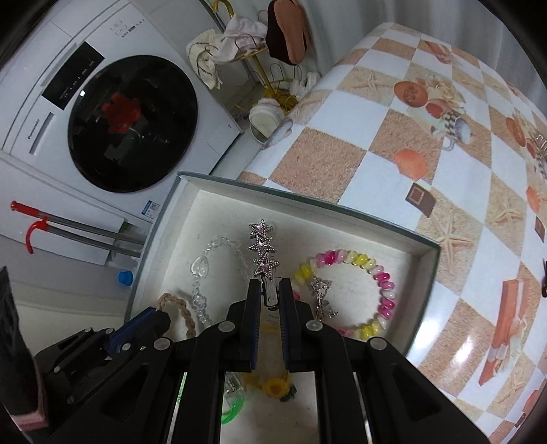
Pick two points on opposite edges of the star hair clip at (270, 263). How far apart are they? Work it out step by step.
Real span ≈ 1.6 cm
Opposite edges: (256, 266), (279, 262)
Span in the image = sqrt((279 - 256)^2 + (266 - 262)^2) = 23 px
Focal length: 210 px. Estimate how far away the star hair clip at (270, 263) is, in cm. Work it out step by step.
Distance = focal length * real span / span in the image = 210 * 1.6 / 23 = 14.6 cm
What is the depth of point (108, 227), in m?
0.66
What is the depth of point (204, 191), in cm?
19.9
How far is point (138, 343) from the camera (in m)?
0.11
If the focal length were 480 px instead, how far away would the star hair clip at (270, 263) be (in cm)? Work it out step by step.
Distance = focal length * real span / span in the image = 480 * 1.6 / 23 = 33.4 cm
